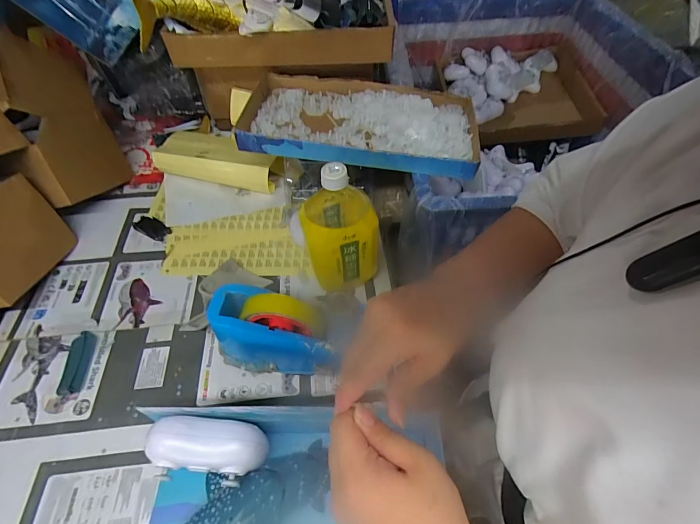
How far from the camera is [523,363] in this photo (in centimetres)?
20.3

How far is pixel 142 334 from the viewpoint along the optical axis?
50.5 centimetres

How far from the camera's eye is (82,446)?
16.57 inches

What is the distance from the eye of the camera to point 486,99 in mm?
1017

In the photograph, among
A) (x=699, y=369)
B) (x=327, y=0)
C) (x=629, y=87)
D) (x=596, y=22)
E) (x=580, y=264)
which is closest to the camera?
(x=699, y=369)

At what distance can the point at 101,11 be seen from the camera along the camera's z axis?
627mm

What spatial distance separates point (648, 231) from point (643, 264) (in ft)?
0.080

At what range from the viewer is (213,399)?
44.4cm

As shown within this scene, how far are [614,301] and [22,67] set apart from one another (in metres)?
0.804

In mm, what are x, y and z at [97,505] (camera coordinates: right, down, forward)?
(-275, 266, 385)

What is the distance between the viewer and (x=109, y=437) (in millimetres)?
424

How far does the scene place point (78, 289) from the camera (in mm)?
554

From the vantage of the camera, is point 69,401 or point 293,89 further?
point 293,89

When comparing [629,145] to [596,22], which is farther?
[596,22]

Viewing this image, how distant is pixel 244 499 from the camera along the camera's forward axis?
308 millimetres

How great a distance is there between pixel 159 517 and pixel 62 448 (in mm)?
171

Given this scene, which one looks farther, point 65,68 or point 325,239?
point 65,68

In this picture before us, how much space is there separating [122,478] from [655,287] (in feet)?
1.696

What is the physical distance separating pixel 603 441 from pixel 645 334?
0.168 ft

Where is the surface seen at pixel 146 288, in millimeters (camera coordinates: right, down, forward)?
(-315, 42, 549)

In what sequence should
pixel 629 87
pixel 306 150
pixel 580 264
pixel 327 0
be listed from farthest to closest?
1. pixel 629 87
2. pixel 327 0
3. pixel 306 150
4. pixel 580 264

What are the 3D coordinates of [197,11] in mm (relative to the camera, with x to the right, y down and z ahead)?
(-239, -392, 554)

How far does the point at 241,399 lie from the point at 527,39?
127.8 cm
